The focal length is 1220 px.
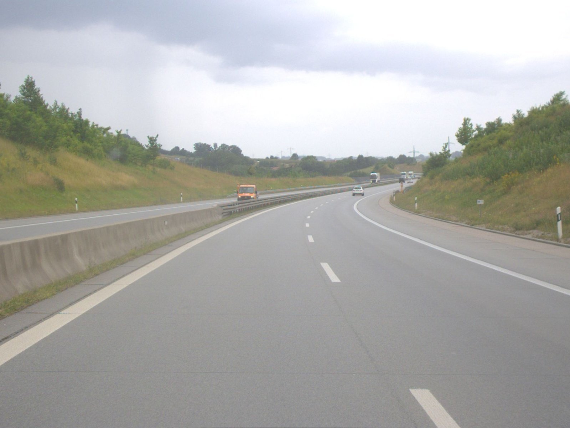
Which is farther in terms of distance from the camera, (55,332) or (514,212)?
(514,212)

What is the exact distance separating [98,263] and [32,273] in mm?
5359

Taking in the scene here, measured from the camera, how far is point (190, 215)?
45568 millimetres

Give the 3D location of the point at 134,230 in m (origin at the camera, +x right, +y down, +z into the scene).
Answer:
(-3.72, 0.42, 30.21)

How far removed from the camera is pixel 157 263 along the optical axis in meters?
25.9

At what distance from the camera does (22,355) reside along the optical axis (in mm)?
11430

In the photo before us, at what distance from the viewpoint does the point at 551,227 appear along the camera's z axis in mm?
46006

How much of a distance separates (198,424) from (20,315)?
7340mm

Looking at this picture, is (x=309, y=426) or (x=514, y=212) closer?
(x=309, y=426)

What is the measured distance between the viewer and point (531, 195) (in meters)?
64.5

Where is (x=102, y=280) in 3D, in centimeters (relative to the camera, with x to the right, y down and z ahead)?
(-313, 114, 2096)

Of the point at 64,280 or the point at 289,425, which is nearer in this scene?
the point at 289,425

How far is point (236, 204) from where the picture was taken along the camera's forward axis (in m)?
71.2

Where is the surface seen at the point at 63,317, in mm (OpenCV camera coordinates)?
(-2676, 1245, 14775)

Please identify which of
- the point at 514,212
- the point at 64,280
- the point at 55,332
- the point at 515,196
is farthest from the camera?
the point at 515,196

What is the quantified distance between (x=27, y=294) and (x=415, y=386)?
848cm

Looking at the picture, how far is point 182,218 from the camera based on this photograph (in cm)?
4282

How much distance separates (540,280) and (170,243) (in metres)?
14.3

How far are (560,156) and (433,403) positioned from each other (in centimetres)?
6522

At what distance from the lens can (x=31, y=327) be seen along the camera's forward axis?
13.7 m

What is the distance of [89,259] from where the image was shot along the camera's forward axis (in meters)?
23.0

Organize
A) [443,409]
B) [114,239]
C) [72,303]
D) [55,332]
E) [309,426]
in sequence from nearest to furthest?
[309,426] → [443,409] → [55,332] → [72,303] → [114,239]

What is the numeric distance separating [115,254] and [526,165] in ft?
186
